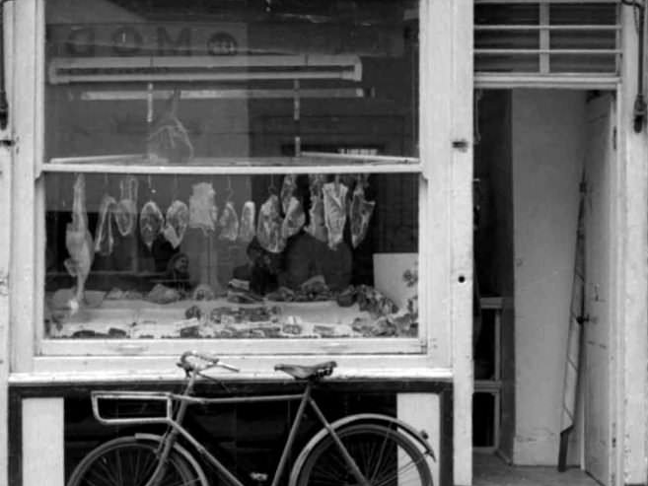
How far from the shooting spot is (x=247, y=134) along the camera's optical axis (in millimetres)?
8748

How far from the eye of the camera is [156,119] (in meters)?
8.72

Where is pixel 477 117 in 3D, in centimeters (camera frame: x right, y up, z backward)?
(109, 89, -1035)

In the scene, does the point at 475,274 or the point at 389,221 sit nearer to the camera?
the point at 389,221

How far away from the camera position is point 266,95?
28.7 ft

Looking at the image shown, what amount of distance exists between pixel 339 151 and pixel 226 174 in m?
0.70

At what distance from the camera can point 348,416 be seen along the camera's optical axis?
8.37 metres

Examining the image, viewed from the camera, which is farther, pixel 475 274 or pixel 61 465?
pixel 475 274

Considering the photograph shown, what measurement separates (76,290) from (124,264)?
0.33m

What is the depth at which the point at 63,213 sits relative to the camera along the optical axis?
8.63m

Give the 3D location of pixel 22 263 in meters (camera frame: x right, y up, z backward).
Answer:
(-1.76, -0.12, -8.44)

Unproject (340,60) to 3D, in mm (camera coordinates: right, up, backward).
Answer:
(101, 1100, -8745)

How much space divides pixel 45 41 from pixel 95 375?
1.98m

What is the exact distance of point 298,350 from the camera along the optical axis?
8.60 meters

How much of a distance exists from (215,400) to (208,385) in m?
0.19

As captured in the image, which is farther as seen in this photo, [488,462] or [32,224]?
[488,462]

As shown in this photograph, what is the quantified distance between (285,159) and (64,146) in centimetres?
132

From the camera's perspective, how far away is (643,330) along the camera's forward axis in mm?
8605

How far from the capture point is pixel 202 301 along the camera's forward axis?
8.83 m

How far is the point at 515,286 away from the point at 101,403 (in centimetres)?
319

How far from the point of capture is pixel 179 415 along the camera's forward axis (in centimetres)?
794
